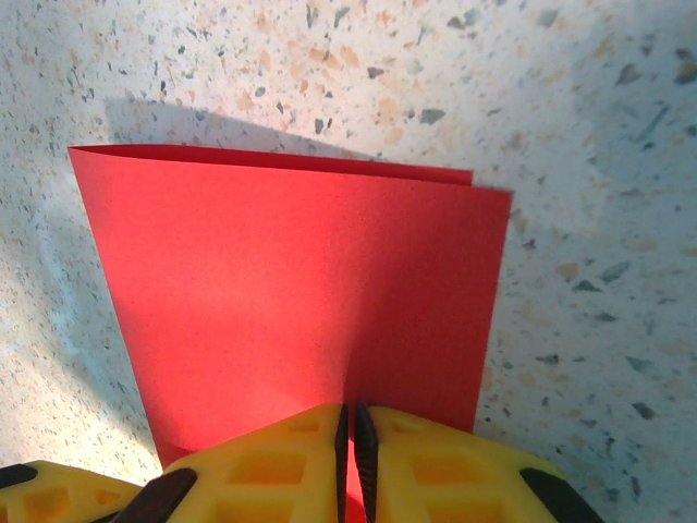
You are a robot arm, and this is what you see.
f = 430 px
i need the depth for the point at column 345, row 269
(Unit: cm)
Roughly 7.8 centimetres
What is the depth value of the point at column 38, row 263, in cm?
Roughly 16.6 centimetres
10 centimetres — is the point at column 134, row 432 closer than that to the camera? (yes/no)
No
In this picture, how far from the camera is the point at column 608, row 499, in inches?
Roughly 2.7 inches
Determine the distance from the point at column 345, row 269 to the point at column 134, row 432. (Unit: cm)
Roughly 13.7 centimetres
